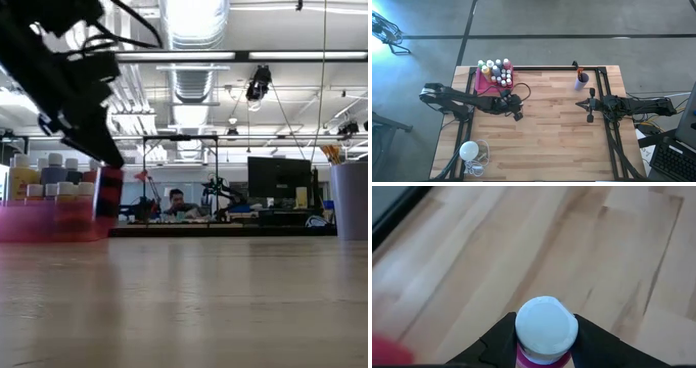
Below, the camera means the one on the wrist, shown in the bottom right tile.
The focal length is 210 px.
The distance between the lens and the spot at pixel (503, 304) is 9.1 inches.
From where the picture was taken, the white cap at (545, 332) is about 3.3 inches away.
The camera sees the spot at pixel (639, 228) at a depth of 10.1 inches.
